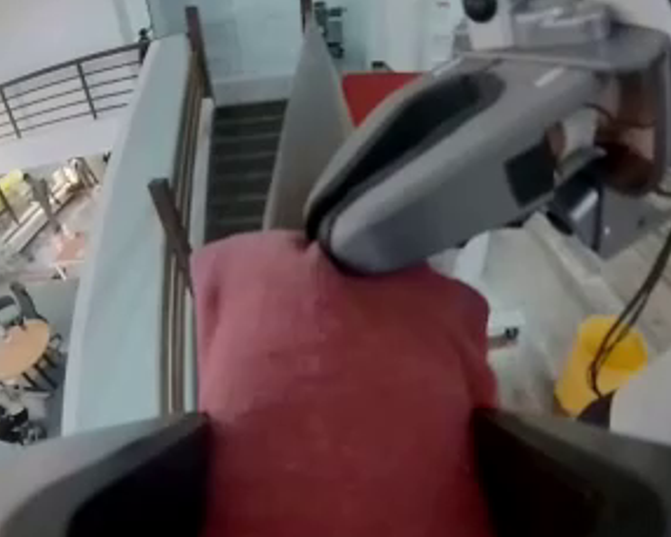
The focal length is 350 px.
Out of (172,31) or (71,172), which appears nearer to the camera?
(172,31)

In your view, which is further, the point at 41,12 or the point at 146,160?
the point at 41,12

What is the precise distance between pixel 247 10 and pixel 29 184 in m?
5.832

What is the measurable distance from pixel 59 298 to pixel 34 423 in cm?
217.4

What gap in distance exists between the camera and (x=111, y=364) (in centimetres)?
177.1

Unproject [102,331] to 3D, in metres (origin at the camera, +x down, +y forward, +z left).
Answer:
(0.364, 1.719, 1.277)

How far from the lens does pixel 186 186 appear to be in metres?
2.876

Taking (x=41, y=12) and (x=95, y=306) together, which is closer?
(x=95, y=306)

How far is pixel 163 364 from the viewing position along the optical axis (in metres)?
2.316

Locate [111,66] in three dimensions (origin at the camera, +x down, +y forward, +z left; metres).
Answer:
(-2.240, 3.184, 2.523)

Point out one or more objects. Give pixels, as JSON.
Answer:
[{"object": "cloth", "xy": [343, 453]}]

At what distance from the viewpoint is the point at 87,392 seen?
5.041 feet

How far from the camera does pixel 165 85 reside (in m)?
2.565

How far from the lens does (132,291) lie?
2.058 meters

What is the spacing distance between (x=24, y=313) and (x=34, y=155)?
6.645ft

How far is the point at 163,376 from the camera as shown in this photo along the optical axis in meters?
2.293

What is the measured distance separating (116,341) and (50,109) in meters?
3.537

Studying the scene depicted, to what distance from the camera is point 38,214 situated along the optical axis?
19.120ft
